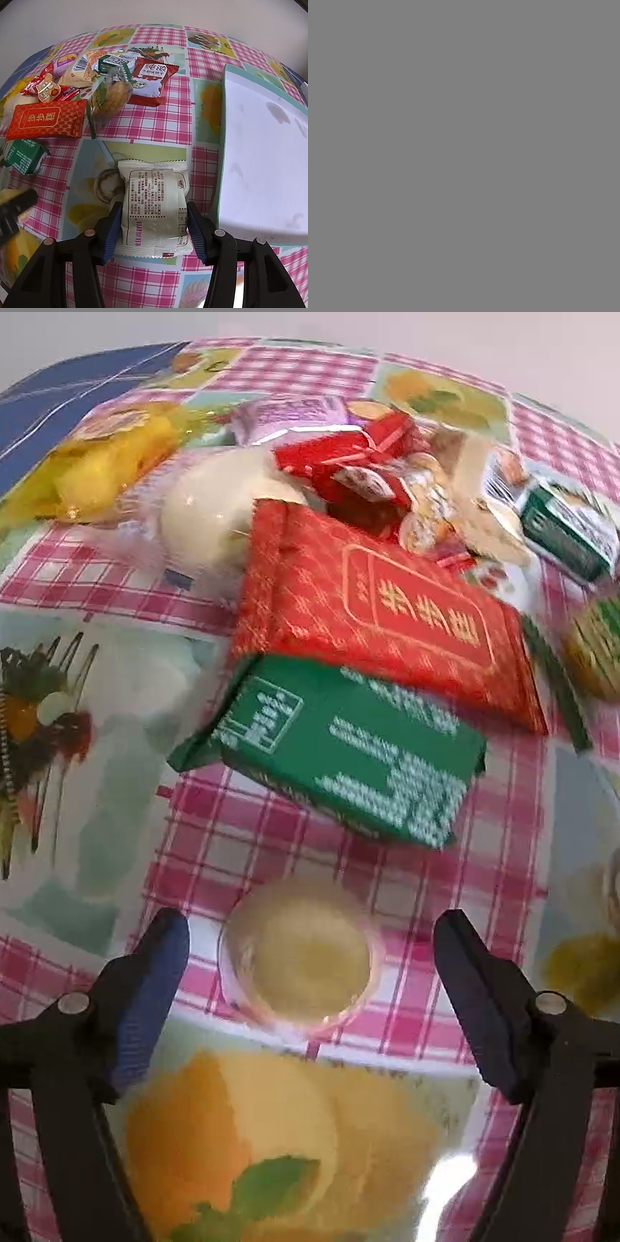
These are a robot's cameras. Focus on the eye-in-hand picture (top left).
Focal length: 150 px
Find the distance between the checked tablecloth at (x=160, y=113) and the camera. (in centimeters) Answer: The depth is 15.9 centimeters.
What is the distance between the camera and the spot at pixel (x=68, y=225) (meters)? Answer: Somewhere near 0.112 meters.
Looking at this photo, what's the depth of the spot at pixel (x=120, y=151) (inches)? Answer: It's about 5.6 inches away.
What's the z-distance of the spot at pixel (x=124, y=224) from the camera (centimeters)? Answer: Approximately 9.6 centimeters.
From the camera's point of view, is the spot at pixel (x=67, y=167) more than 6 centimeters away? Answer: Yes.
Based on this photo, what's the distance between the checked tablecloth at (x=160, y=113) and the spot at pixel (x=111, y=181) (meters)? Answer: Estimated: 0.089 meters.
